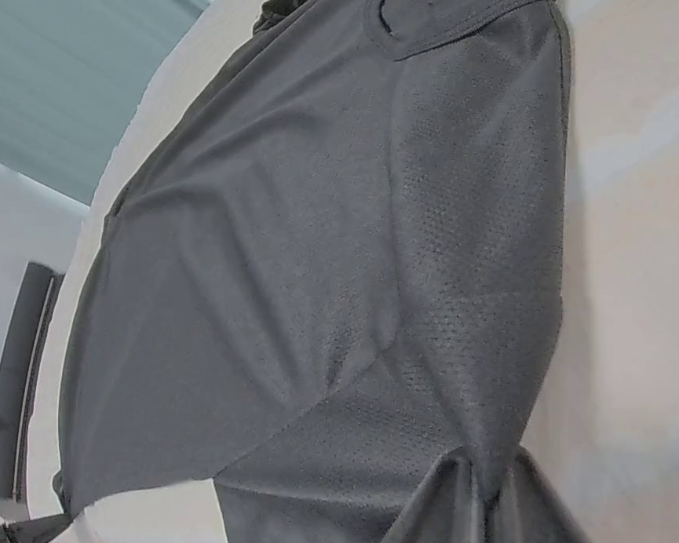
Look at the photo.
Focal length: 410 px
Q: How far is the point at <312, 514> from me, looking through this camera?
A: 14.0 centimeters
Q: Need depth of the point at <658, 152> from the camera.
A: 8.4 centimeters
Q: What's the z-distance of the point at <428, 282> from the camera?
A: 11.1 centimeters
Q: Depth check: is the point at <321, 297> in front of the point at <642, 254> from the camera's point of view? Return a boolean.
A: false
Q: The point at <321, 297> to the point at <658, 152>, how far?
A: 13.0 centimeters
Q: What is the true 3D distance from the point at <428, 282> to the point at <650, 415>?
A: 6.7 centimeters
Q: Which lies at a shorter distance from the camera: the point at <321, 391> or the point at <650, 415>?
A: the point at <650, 415>
